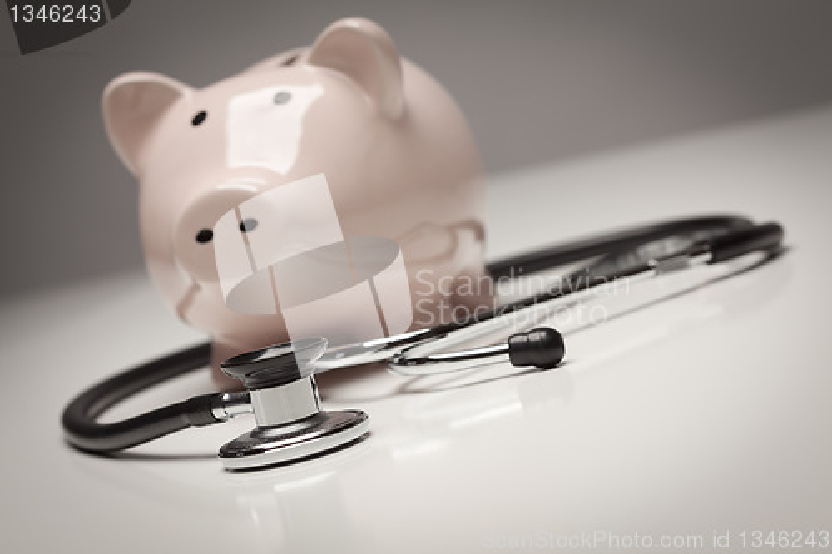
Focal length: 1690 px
What depth would a depth sensor at the camera report for the black stethoscope tubing seen at <197, 356>? A rough figure will do.
63 cm
What's the actual width across the pink piggy bank seen at <297, 142>? A rough figure will do.
12 cm
What would you say the width of the chrome chest piece seen at <287, 408> is? A rough figure will do.
4 cm
Is the chrome chest piece seen at <287, 408> nearer the camera than the piggy bank ear seen at <137, 112>, or is it the reverse?
the chrome chest piece
